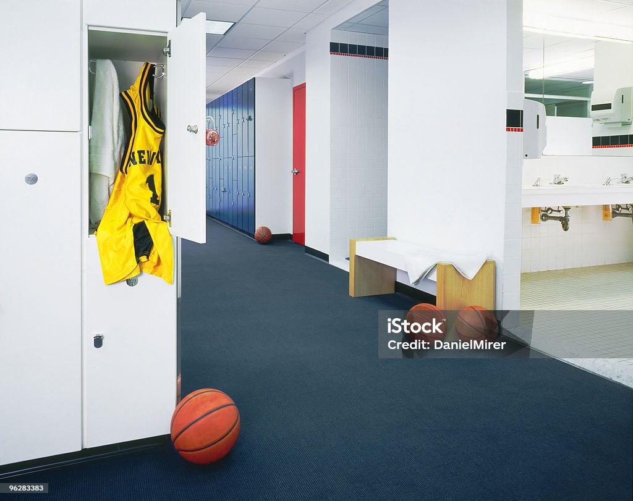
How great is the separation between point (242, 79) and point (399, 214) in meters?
6.58

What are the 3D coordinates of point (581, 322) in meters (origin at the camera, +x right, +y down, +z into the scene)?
(1.76, 0.48, 3.73)

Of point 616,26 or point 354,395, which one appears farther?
point 616,26

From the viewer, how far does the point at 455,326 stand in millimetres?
3531

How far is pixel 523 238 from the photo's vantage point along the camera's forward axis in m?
5.18

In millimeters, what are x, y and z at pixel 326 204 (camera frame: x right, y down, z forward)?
(112, -540, 6516)

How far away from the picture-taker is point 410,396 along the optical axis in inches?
106

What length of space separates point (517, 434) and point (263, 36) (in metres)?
6.04

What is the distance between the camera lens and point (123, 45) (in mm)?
2250

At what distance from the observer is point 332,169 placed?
636cm

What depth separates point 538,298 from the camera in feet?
14.2

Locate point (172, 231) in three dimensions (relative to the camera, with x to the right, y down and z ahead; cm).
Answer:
(-54, -7, 211)

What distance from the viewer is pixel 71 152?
1980 mm

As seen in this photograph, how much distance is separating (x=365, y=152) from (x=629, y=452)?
4.79 m

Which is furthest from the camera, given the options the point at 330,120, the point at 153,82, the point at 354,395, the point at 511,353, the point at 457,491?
the point at 330,120

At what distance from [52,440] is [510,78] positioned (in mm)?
3209

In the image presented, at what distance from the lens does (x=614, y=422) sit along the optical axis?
2.38 meters

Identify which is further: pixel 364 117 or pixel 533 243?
pixel 364 117

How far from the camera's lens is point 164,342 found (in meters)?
2.19

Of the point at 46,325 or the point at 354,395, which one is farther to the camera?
the point at 354,395

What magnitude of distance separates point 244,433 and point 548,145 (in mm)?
4130

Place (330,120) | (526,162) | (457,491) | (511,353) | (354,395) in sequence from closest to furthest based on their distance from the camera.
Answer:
(457,491) → (354,395) → (511,353) → (526,162) → (330,120)

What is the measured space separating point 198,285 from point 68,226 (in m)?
3.28
